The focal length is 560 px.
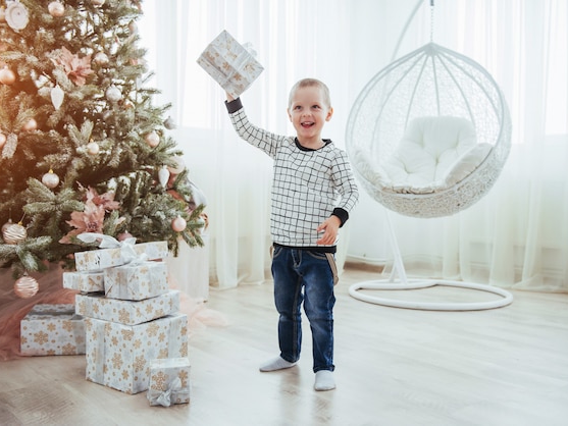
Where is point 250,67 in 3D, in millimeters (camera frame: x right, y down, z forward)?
(-99, -426, 1647)

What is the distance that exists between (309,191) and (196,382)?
0.64 m

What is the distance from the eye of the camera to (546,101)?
10.2 ft

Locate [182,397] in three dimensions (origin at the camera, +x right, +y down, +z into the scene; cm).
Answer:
(-26, 47, 144)

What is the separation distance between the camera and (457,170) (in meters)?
2.62

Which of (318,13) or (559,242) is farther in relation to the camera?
(318,13)

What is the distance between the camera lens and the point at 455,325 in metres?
2.29

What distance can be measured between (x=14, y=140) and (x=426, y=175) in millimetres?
2063

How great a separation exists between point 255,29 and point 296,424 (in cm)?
249

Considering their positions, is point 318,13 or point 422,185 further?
point 318,13

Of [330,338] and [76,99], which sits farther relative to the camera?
[76,99]

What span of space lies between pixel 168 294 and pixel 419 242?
95.0 inches

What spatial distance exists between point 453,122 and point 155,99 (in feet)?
5.28

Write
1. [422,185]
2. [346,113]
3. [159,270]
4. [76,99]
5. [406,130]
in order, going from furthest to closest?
[346,113] > [406,130] > [422,185] > [76,99] > [159,270]

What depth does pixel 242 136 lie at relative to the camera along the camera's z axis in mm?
1744

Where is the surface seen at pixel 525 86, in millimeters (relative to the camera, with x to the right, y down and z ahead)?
(1374, -721, 3164)

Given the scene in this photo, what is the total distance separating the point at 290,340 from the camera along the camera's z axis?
5.73 ft

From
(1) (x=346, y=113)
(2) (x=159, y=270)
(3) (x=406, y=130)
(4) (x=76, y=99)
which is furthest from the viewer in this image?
(1) (x=346, y=113)

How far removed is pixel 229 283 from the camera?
3.14m

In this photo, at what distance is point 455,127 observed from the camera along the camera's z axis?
3086 millimetres

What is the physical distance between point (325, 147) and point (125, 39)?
1.00m

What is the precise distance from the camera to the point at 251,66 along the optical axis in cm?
165

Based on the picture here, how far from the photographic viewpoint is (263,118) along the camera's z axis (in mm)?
3327
